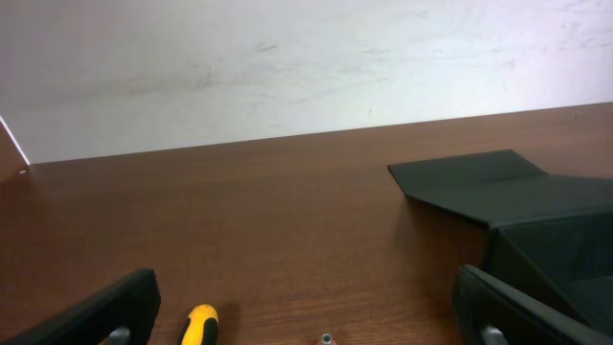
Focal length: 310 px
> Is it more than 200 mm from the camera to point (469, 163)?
Yes.
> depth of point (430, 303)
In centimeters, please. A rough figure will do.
28 cm.
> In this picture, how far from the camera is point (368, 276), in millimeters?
308 mm.
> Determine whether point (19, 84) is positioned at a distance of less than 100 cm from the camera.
Yes.
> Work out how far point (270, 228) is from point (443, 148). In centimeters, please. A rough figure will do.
33 cm.
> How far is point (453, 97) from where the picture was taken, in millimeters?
624 mm.
